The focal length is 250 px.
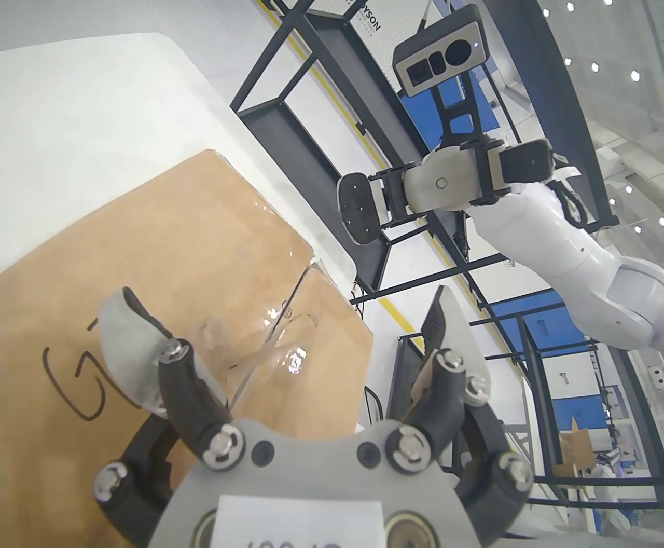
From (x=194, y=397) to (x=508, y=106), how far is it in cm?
318.4

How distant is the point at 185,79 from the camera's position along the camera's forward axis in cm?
40.0

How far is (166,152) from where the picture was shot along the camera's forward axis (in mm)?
338

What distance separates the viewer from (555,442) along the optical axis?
959 millimetres

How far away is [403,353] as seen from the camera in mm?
1650

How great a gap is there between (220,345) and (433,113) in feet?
9.303

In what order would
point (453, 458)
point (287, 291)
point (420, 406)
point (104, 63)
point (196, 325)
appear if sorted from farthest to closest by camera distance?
1. point (453, 458)
2. point (104, 63)
3. point (287, 291)
4. point (196, 325)
5. point (420, 406)

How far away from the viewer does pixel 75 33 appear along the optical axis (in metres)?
0.866

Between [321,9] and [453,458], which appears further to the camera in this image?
[321,9]

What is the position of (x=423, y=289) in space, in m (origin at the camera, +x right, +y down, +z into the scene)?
(1.005, 0.106, 2.351)

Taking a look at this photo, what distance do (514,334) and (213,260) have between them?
4.669 meters

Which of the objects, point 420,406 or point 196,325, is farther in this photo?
point 196,325

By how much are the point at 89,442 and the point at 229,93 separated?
1792 millimetres

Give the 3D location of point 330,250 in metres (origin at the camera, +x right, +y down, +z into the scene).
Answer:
(0.029, -0.062, 0.558)

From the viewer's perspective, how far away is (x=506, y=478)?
0.193 ft

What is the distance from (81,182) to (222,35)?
201.3cm

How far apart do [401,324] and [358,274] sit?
42.94 inches

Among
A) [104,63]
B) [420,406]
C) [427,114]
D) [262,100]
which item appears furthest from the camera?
[427,114]

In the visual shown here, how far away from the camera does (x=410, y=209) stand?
0.240 metres

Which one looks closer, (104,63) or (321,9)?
(104,63)

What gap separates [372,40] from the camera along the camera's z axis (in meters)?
2.051

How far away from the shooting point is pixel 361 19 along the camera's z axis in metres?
1.974

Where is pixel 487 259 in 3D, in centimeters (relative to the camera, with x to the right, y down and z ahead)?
(49.5, -5.7, 70.8)
